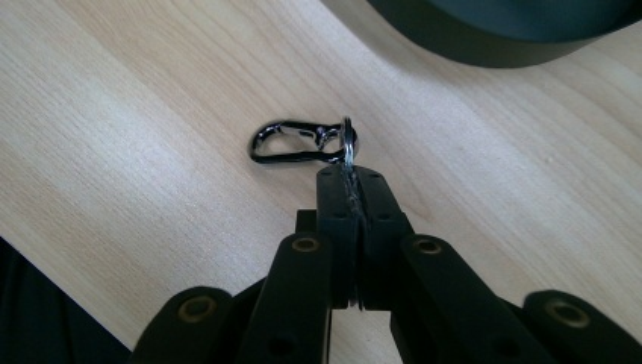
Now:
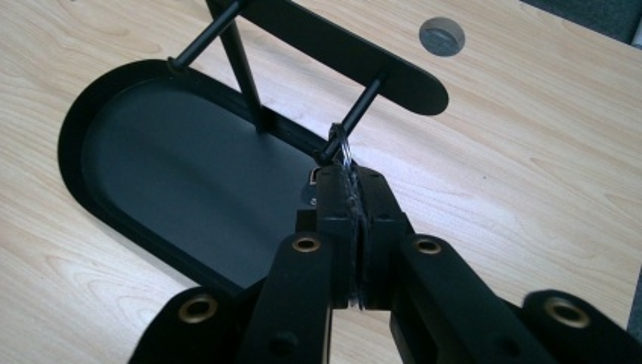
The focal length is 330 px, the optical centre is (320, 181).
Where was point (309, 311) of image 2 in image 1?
on the gripper
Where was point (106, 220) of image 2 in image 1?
out of view
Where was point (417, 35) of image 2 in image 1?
out of view
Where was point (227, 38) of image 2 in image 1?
out of view
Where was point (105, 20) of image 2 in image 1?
out of view
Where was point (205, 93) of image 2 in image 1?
out of view
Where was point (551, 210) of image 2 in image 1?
out of view
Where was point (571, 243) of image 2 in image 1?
out of view
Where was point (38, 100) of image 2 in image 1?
out of view
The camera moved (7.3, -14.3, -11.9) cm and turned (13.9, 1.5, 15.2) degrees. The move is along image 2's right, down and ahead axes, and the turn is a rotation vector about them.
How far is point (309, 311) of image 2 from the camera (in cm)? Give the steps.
Same point in image 1: it moves with the camera, so can't triangulate
Estimated depth ≈ 5.5 cm
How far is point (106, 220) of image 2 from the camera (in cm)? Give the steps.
Same point in image 1: out of view, so can't triangulate
Estimated depth ≈ 27.1 cm
